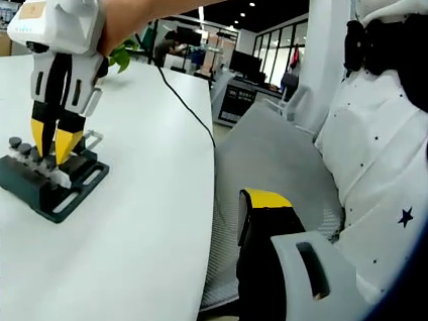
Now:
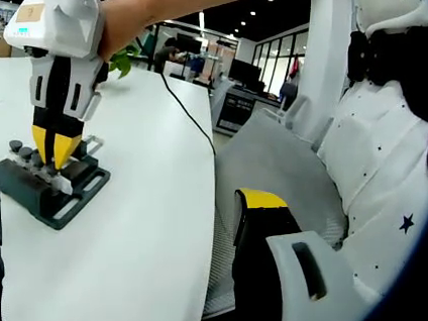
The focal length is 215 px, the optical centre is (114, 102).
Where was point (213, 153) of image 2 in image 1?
[213, 146]
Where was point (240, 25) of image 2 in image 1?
[240, 17]
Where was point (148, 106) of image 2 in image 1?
[148, 100]
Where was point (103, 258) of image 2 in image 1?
[102, 251]
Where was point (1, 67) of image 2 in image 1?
[1, 65]
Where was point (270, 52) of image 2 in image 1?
[270, 43]
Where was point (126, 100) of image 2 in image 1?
[126, 94]
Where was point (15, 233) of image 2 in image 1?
[16, 228]
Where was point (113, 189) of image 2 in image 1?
[112, 182]
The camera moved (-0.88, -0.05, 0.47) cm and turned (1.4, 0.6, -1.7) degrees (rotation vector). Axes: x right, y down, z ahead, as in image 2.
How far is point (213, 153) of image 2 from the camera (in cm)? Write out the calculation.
Match in image 1: (213, 146)
Lens distortion: too large to triangulate
Depth by eye: about 52.1 cm
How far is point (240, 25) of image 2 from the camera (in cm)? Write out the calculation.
Match in image 1: (240, 17)
Lens distortion: too large to triangulate
Depth by eye: about 542.7 cm
